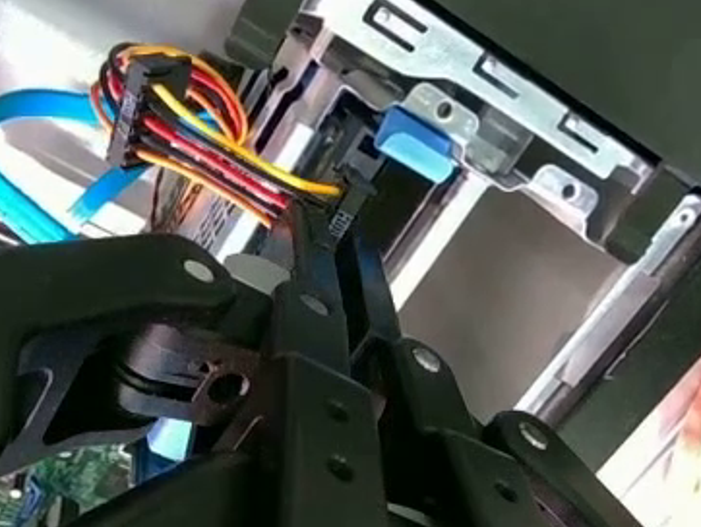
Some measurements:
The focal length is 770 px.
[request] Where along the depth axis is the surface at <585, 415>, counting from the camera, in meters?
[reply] The camera is separated from the surface at <585, 415> by 0.185 m.
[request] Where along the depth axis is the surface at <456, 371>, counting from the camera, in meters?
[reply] The camera is separated from the surface at <456, 371> by 0.258 m.
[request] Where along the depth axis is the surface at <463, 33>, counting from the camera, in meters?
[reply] The camera is separated from the surface at <463, 33> by 0.148 m.
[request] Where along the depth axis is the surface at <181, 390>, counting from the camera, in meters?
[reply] The camera is separated from the surface at <181, 390> by 0.115 m.
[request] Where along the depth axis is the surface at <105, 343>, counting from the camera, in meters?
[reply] The camera is separated from the surface at <105, 343> by 0.104 m.
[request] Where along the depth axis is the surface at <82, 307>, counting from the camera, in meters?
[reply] The camera is separated from the surface at <82, 307> by 0.092 m.
